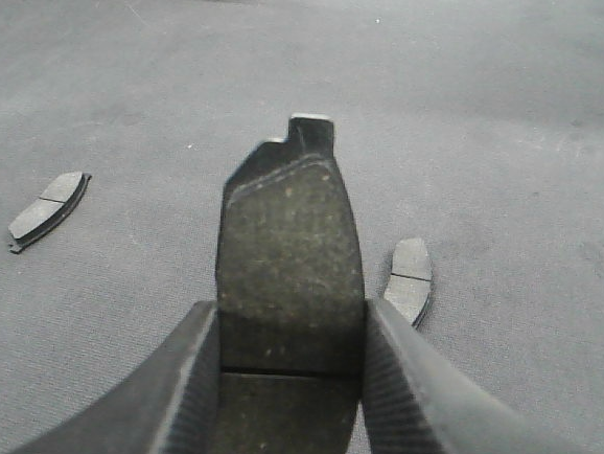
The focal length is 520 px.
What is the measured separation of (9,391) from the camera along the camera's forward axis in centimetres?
38.5

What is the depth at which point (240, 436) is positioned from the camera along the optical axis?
4.75 inches

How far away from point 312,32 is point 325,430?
0.778 metres

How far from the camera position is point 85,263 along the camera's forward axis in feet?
1.545

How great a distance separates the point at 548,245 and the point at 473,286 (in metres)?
0.090

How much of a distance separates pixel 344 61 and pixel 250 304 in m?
0.682

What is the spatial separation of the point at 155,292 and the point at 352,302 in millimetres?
356

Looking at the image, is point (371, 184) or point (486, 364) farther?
point (371, 184)

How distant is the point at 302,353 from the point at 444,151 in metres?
0.502

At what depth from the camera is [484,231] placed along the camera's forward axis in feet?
1.604

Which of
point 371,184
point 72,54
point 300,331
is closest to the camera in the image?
point 300,331

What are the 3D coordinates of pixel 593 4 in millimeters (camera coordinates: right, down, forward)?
(485, -372, 866)

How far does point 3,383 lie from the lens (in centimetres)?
39.0

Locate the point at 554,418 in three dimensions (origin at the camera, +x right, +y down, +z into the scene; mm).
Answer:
(171, 130, 362)

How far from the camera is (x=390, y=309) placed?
11.8 cm

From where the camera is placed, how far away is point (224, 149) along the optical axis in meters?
0.593

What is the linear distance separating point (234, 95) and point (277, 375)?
60.3 cm

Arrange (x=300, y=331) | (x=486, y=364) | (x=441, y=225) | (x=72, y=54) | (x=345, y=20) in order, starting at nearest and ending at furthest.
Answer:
(x=300, y=331) → (x=486, y=364) → (x=441, y=225) → (x=72, y=54) → (x=345, y=20)

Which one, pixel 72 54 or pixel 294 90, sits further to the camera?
pixel 72 54

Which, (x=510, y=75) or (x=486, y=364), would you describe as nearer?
(x=486, y=364)

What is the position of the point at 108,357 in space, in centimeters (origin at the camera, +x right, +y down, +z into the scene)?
(-15.0, 10.0, 40.2)

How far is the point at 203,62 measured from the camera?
0.751 metres

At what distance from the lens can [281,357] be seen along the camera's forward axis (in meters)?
0.119
